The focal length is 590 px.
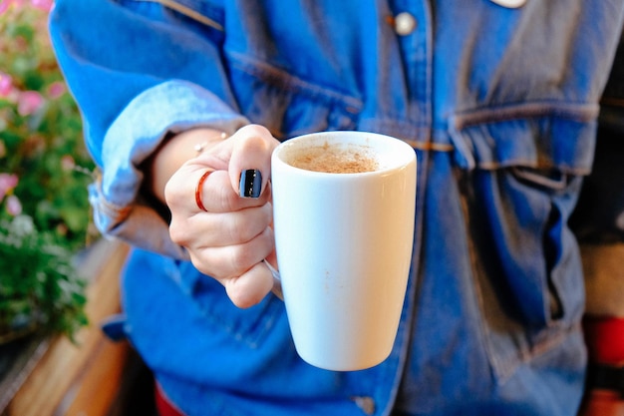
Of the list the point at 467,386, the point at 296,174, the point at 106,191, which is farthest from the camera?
the point at 467,386

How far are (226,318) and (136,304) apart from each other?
16 centimetres

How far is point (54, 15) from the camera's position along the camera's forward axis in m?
0.64

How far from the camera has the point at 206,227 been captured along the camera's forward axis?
469mm

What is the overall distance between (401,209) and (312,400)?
394mm

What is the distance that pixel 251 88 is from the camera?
674 millimetres

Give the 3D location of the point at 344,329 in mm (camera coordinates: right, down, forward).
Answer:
(25, 94, 455)

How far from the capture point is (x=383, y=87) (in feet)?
2.16

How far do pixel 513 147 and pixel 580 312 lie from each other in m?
0.28

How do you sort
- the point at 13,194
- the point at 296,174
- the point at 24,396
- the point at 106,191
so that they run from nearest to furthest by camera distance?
the point at 296,174 → the point at 106,191 → the point at 24,396 → the point at 13,194

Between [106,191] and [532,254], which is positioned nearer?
[106,191]

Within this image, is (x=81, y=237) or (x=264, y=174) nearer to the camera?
(x=264, y=174)

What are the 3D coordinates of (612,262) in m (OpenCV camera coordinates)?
(0.44, 0.08, 0.87)

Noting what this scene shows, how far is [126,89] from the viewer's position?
2.01 ft

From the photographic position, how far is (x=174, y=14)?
2.14 ft

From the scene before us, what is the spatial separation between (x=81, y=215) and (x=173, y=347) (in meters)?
0.51

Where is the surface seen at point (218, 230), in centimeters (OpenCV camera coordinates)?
(-7, 2, 46)

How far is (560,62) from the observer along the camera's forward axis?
71 cm

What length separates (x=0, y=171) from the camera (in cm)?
105

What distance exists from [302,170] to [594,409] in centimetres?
70

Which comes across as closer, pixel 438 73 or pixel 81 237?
pixel 438 73

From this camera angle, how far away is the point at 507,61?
0.68m

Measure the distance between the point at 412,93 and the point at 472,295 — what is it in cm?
25
